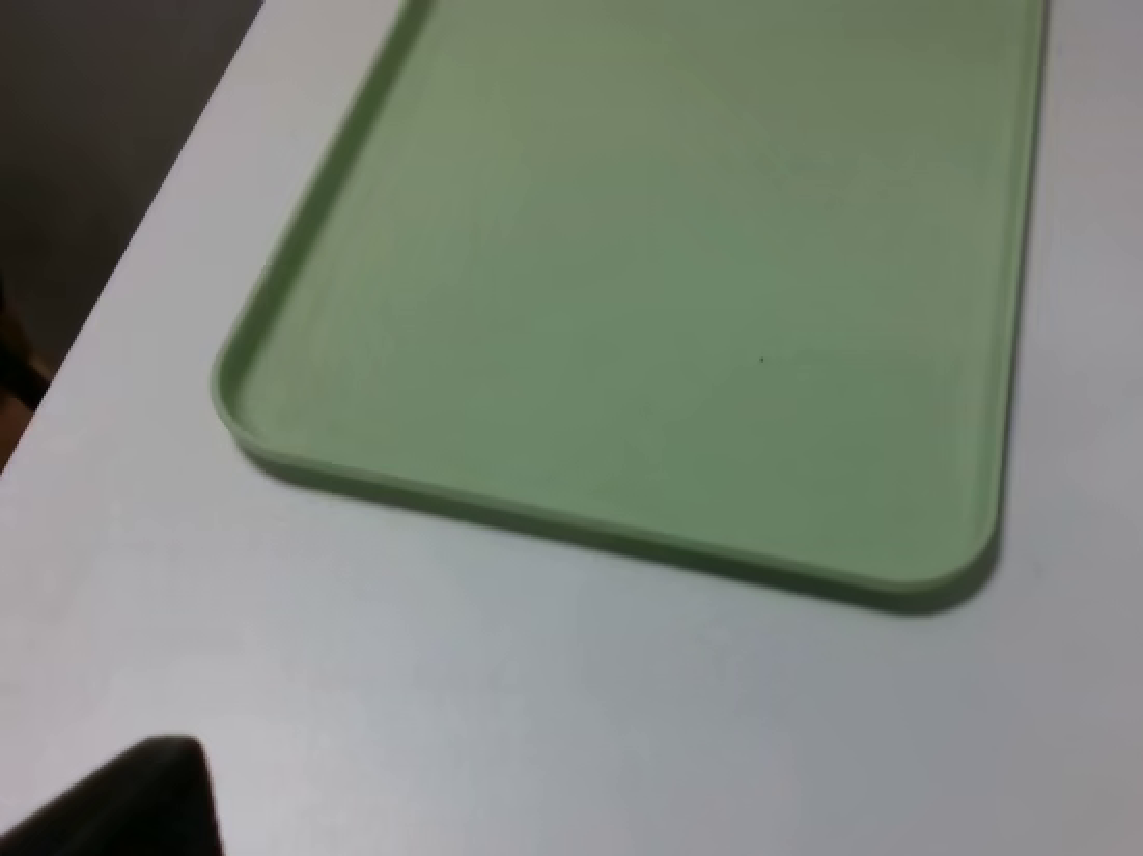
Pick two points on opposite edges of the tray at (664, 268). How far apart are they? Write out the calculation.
Real size ≈ 23.9 cm
Opposite edges: (282, 242), (1017, 310)
Apparent size = √((1017 − 282)² + (310 − 242)²) = 738 px
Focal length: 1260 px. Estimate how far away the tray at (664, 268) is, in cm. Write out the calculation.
Depth = focal length × real size ÷ apparent size = 1260 × 23.9 ÷ 738 = 40.8 cm
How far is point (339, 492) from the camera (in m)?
0.375
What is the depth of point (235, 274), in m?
0.420
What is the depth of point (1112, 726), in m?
0.340
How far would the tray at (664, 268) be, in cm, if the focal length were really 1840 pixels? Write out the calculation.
Depth = focal length × real size ÷ apparent size = 1840 × 23.9 ÷ 738 = 59.6 cm
